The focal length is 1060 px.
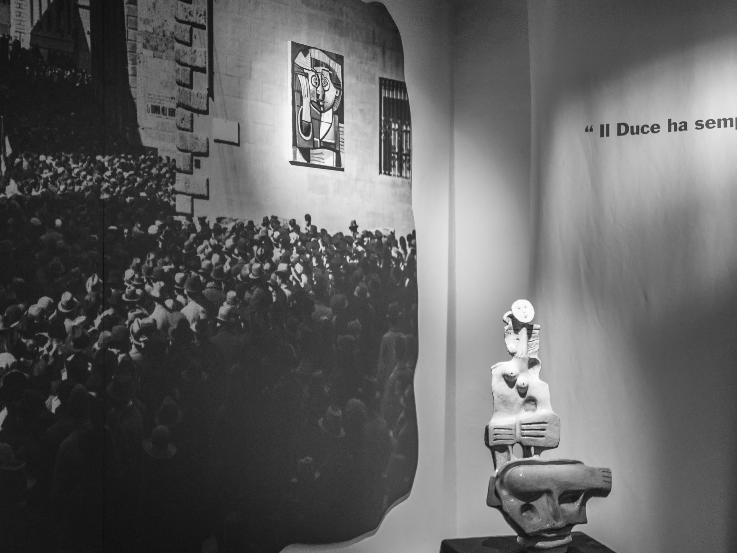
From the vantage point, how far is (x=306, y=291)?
3.77 metres

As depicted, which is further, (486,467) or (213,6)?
(486,467)

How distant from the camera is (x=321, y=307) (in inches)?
152

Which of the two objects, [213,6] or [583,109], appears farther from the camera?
[583,109]

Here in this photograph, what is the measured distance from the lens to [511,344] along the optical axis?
3.64m

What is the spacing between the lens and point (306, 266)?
3769 millimetres

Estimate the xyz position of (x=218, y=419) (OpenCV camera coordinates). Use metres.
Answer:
(-0.47, 0.45, 3.33)

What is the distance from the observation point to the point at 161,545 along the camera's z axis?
3105 mm

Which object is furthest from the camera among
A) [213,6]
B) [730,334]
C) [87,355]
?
[730,334]

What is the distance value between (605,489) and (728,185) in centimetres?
130

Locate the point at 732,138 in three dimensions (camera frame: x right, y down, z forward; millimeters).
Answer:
(1353, -514, 4055)

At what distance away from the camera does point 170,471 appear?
3.12 meters

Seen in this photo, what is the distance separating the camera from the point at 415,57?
4475 millimetres

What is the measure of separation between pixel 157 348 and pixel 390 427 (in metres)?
1.42

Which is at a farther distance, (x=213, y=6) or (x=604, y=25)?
(x=604, y=25)

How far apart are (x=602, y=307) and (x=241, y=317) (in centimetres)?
159

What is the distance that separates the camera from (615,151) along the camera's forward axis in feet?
14.0

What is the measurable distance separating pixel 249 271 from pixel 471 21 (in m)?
1.85

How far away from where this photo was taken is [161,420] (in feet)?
10.1

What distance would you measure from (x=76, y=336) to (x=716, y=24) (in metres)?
2.70

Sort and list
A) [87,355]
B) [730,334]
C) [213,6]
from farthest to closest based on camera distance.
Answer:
[730,334] > [213,6] > [87,355]

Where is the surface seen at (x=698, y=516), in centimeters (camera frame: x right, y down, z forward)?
(124, 90, 411)

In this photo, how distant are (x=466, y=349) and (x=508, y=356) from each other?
199mm
